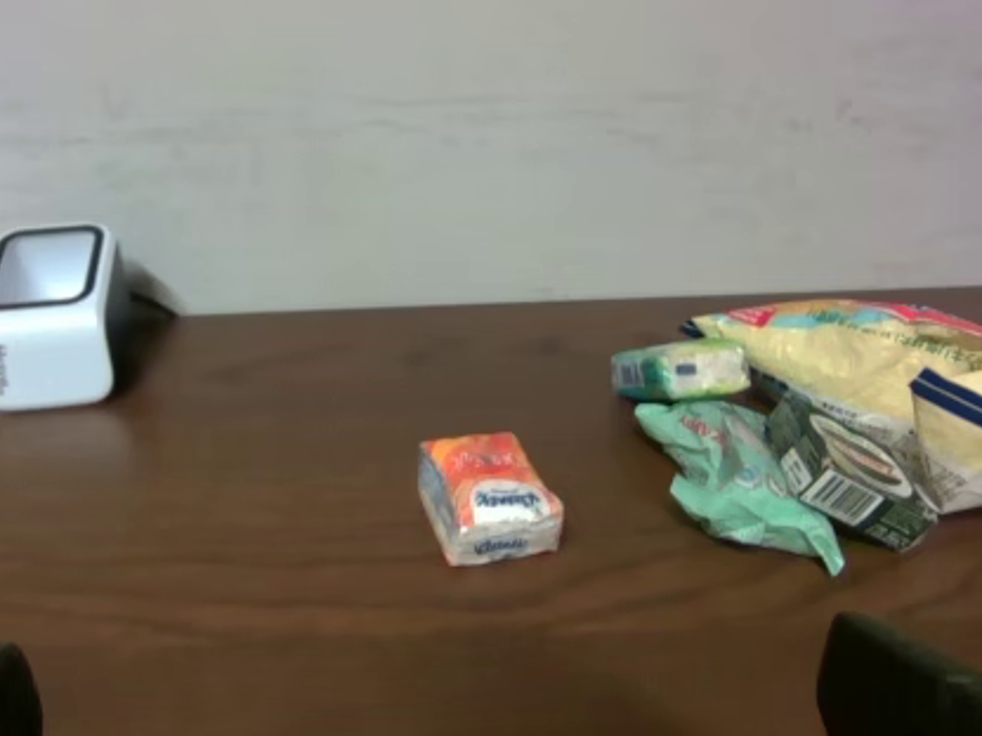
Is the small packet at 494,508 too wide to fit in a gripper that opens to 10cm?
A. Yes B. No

B. No

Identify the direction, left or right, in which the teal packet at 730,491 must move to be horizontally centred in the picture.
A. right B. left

B. left

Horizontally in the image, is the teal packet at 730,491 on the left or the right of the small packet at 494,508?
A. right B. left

A. right

